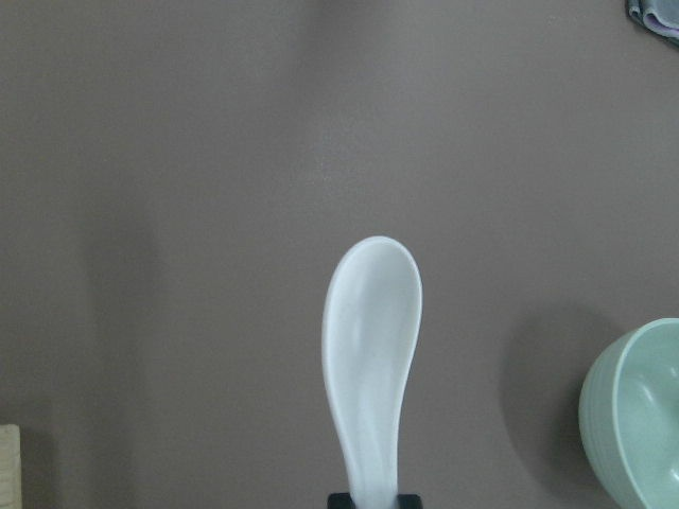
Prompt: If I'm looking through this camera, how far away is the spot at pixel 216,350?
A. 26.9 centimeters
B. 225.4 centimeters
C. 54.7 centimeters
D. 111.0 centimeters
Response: A.

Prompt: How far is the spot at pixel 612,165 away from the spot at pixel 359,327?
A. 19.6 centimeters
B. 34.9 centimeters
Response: B.

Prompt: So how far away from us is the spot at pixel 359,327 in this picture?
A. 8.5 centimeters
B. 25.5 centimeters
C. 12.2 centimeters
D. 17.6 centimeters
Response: D.

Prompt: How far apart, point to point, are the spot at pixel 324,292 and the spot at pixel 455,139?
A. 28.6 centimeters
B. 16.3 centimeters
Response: B.

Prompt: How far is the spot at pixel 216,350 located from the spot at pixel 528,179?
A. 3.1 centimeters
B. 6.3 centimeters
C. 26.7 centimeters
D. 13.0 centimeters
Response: C.

